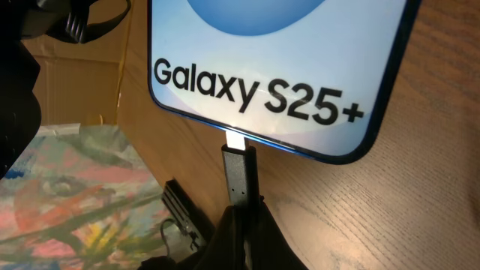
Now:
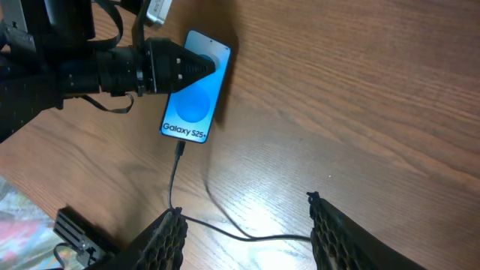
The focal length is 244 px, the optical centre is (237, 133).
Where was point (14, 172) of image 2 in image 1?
[132, 132]
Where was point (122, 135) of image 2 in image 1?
hidden
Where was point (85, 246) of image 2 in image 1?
[188, 228]
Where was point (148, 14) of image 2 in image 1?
out of view
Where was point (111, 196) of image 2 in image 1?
[217, 185]
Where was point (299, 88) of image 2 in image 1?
out of view
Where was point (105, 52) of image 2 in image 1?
moved
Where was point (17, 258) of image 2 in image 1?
[134, 197]
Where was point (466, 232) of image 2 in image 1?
out of view
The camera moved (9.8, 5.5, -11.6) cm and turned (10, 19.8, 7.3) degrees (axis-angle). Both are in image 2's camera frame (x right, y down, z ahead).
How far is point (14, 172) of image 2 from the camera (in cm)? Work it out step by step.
Same point in image 1: (132, 132)
Lens distortion: small
Corrected for the turn = (132, 132) rotated by (-10, -19.8, -7.3) degrees = (9, 205)
Shift in y = 205 − 172 = 33 px
Pixels from centre = 205 − 133 = 72 px
Depth = (focal length × move down − pixels from centre × move ahead) / shift = (244 × 5.5 − 72 × (-11.6)) / 33 = (1342 − (-835.2)) / 33 = 2177.2 / 33 = 66.0 cm
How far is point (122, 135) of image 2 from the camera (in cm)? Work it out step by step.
Same point in image 1: hidden, so can't triangulate
Depth by eye ≈ 50.2 cm
